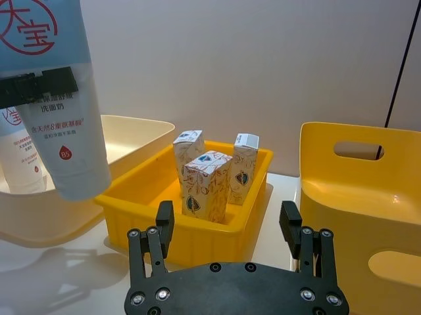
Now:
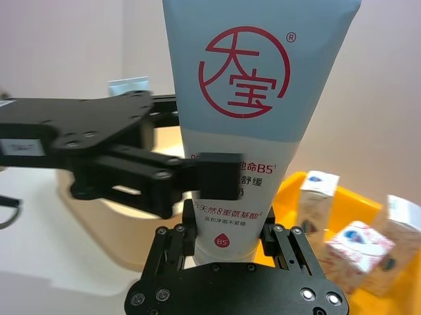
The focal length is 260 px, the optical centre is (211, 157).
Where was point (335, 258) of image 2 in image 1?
[192, 173]
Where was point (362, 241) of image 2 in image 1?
[210, 159]
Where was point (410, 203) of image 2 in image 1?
[250, 135]
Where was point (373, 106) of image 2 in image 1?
[219, 76]
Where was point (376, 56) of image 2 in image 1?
[210, 38]
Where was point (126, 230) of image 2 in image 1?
[27, 208]
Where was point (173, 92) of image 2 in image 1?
hidden
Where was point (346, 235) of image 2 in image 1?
[199, 158]
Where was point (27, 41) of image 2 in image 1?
out of view
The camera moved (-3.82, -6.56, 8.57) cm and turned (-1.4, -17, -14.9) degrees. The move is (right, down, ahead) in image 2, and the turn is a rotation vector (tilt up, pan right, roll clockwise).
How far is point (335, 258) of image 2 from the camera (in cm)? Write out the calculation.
Same point in image 1: (192, 173)
Lens distortion: small
With the camera's turn undone = (192, 173) rotated by (1.4, 17, 14.9) degrees = (266, 172)
Shift in y = 172 − 258 = -86 px
Pixels from centre = 172 − 157 = 15 px
Depth = (focal length × move down − pixels from centre × move ahead) / shift = (260 × (-6.56) − 15 × 8.57) / (-86) = (-1705.6 − 128.55) / (-86) = -1834.15 / (-86) = 21.3 cm
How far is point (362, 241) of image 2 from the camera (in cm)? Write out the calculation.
Same point in image 1: (210, 159)
Lens distortion: small
With the camera's turn undone = (210, 159) rotated by (1.4, 17, 14.9) degrees = (289, 163)
Shift in y = 163 − 241 = -78 px
Pixels from centre = 163 − 157 = 6 px
Depth = (focal length × move down − pixels from centre × move ahead) / shift = (260 × (-6.56) − 6 × 8.57) / (-78) = (-1705.6 − 51.42) / (-78) = -1757.02 / (-78) = 22.5 cm
